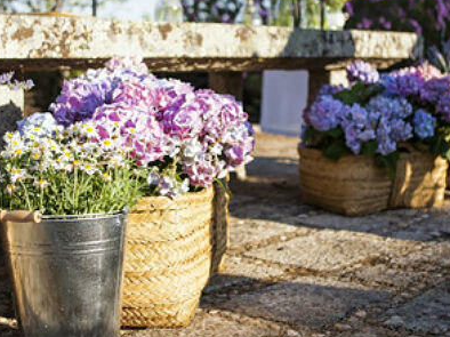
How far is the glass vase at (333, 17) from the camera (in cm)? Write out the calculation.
Opposite edges: (324, 17), (348, 17)
True span ≈ 16.1 cm
Span in the image = 348 - 324 = 24 px
Focal length ≈ 760 px
Depth = focal length * true span / span in the image = 760 * 16.1 / 24 = 509.8 cm
